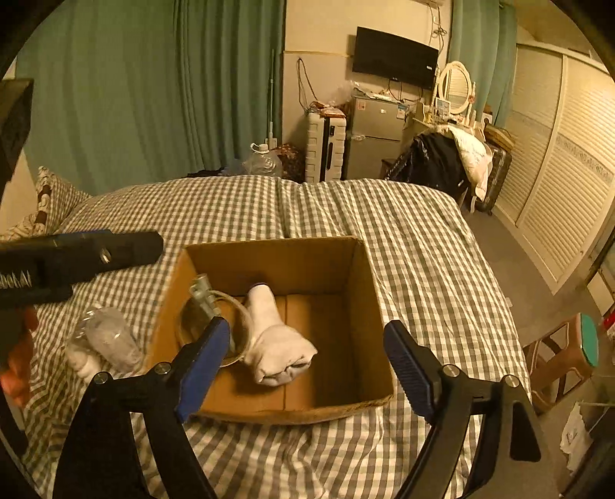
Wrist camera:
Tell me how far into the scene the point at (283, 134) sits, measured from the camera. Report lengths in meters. The point at (283, 134) appears at a camera distance of 1.923 meters.
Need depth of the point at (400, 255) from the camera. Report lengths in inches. From the viewpoint of this photo, the point at (400, 255) is 15.9 inches away.
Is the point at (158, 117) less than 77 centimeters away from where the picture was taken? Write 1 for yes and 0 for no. 0
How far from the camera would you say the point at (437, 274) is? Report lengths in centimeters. The point at (437, 274) appears at a camera distance of 36.9 centimeters.
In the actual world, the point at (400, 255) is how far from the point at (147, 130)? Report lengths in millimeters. The distance separating the point at (400, 255) and the point at (147, 130) is roughly 1754 millimeters.
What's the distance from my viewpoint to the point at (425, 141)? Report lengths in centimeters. From the viewpoint of this photo, the point at (425, 141) is 96.5 centimeters away.
